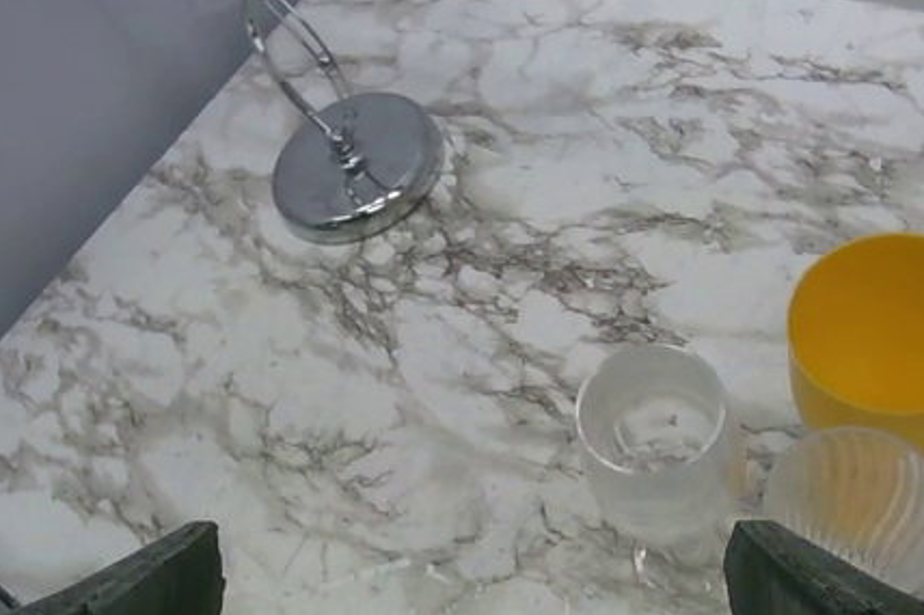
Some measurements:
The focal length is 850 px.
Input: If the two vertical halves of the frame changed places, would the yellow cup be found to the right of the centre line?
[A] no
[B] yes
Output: A
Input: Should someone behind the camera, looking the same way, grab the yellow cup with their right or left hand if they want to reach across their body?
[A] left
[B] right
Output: A
